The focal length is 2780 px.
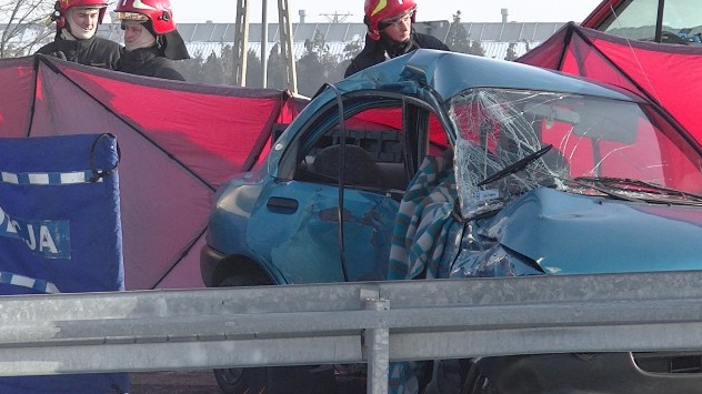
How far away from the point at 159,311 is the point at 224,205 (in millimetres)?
5538

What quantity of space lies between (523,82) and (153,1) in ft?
24.3

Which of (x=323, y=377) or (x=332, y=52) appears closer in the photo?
(x=323, y=377)

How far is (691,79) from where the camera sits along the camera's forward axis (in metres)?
17.6

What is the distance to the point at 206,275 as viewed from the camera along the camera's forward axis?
14.5m

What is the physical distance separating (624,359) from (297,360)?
3.91 ft

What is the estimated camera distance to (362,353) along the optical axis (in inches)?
353

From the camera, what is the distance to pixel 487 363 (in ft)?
31.9

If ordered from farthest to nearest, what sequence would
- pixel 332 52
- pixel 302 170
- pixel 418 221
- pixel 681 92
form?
pixel 332 52 > pixel 681 92 > pixel 302 170 > pixel 418 221

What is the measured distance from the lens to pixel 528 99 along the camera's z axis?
12.0 metres

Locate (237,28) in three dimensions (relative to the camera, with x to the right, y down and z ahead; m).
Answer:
(-1.26, -1.88, 30.80)

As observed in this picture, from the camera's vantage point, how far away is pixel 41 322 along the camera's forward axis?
868 cm

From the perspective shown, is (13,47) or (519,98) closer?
(519,98)

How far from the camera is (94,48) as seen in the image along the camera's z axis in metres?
20.0

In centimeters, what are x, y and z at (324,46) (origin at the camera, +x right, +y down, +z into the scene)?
(-61, -355, 6529)

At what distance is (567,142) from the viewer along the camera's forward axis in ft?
38.2

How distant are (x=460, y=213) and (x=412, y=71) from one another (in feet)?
5.08

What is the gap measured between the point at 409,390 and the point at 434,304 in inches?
73.5

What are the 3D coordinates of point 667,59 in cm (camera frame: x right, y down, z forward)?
(201, -88, 1769)

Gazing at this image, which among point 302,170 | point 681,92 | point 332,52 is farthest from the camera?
point 332,52

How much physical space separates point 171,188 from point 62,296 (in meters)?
9.55

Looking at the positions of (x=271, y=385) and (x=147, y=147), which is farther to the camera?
(x=147, y=147)

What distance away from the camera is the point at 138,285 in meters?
18.0
